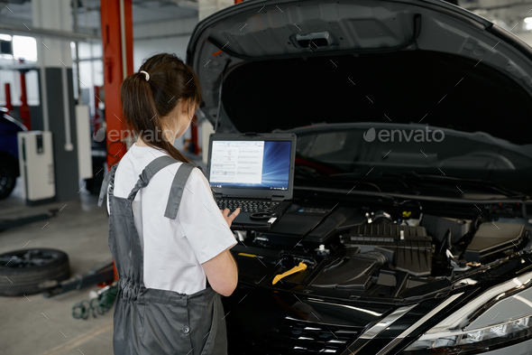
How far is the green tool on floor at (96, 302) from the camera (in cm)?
267.4
